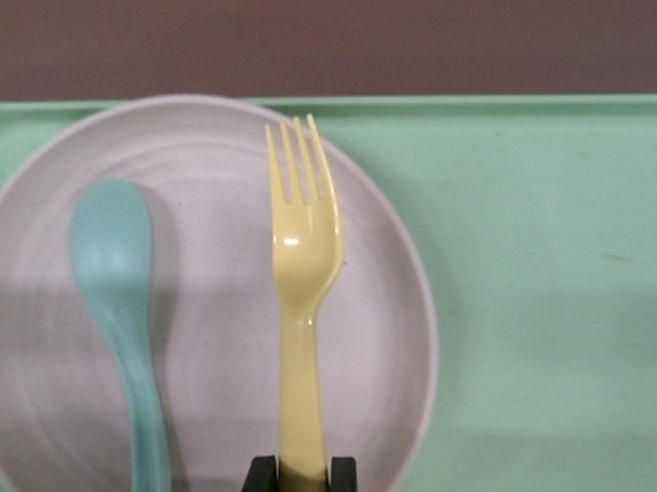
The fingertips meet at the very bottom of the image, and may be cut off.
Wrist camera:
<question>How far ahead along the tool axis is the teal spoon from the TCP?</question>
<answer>57 mm</answer>
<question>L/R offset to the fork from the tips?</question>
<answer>right 2 mm</answer>
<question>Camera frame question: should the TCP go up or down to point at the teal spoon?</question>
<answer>up</answer>
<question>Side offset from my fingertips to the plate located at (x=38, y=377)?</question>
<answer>left 120 mm</answer>
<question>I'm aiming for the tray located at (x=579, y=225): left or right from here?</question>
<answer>right</answer>
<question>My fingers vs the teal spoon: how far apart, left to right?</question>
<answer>left 82 mm</answer>
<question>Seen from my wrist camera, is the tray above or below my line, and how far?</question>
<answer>up 85 mm</answer>
